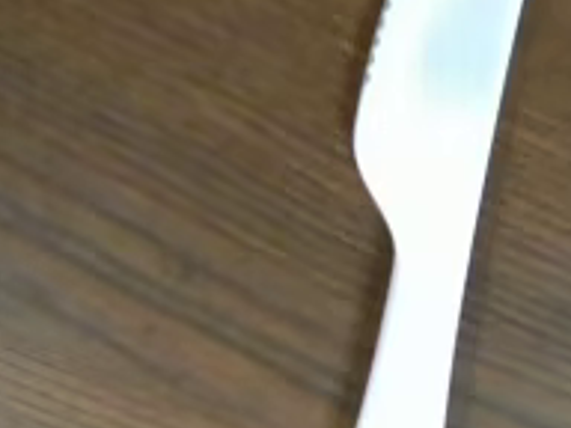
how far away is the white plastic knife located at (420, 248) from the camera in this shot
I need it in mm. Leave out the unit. 165
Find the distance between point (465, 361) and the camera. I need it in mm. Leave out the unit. 169
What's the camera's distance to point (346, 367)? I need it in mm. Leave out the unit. 172
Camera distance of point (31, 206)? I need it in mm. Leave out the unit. 173
